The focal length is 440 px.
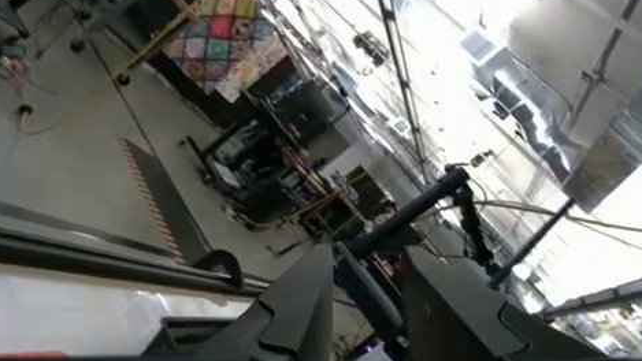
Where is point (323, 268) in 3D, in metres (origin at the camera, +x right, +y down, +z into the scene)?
(0.001, 0.018, 0.090)

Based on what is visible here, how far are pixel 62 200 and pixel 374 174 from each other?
3314 millimetres

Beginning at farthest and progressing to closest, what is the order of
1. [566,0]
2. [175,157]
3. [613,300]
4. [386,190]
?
[386,190] > [175,157] > [613,300] > [566,0]

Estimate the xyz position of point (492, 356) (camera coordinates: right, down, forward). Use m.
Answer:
(0.024, 0.024, 0.060)

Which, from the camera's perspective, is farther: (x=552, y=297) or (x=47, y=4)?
(x=552, y=297)

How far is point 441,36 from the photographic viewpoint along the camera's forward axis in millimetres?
4059

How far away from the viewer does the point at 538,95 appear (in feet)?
11.77

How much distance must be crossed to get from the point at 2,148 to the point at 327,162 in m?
3.38

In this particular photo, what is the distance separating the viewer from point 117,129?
3.63m

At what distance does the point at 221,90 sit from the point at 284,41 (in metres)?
0.95

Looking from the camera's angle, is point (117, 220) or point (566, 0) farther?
point (566, 0)

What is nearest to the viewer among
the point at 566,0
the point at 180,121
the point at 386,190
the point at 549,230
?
the point at 549,230

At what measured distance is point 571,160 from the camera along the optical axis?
139.64 inches

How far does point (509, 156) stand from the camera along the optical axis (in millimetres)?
4281

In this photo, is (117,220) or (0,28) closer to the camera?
(117,220)

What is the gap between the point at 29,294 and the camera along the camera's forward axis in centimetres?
34.7

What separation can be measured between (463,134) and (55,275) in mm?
4706

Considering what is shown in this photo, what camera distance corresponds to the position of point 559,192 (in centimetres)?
400.4

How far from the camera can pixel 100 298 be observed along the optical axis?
417 millimetres

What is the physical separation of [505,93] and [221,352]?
406.8 centimetres

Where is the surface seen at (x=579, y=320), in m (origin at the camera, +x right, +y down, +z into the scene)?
(2.444, 1.326, 4.095)

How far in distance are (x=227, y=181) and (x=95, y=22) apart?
78.07 inches

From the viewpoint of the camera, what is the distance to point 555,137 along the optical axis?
3.58 metres
